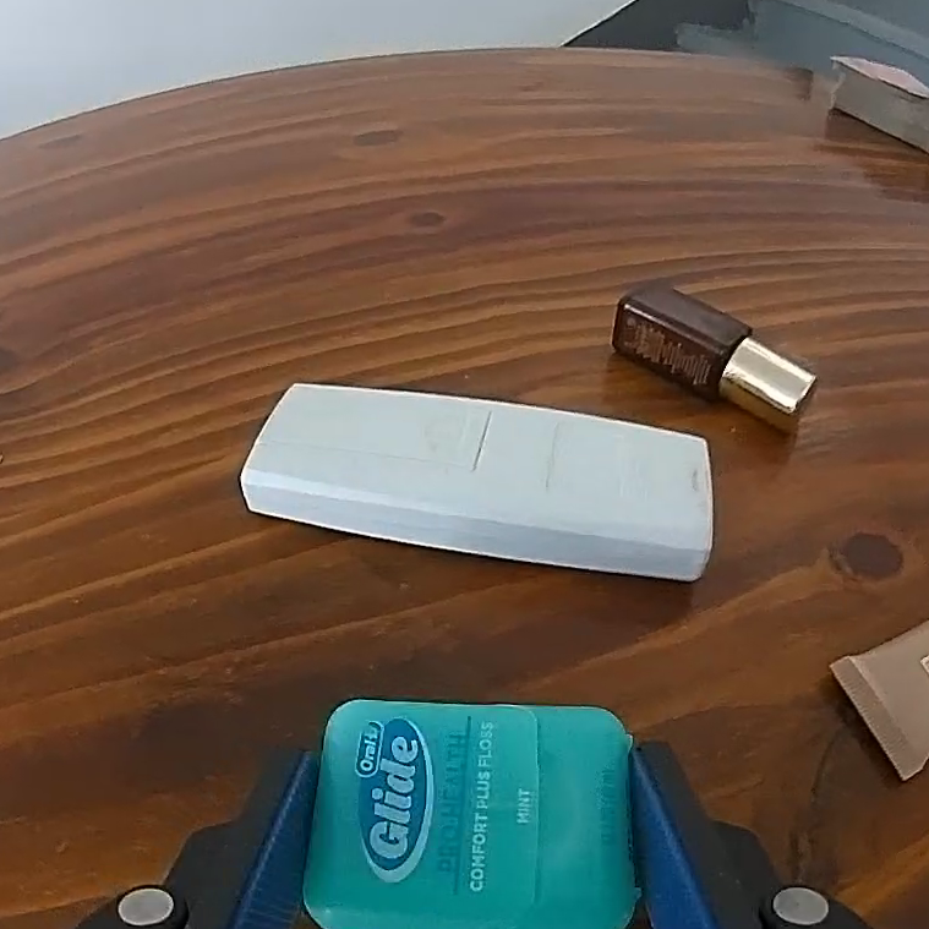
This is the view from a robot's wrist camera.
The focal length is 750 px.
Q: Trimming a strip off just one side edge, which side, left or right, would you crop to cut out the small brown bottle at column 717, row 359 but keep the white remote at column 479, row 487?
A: right
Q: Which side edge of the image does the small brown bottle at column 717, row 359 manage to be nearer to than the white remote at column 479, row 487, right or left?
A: right
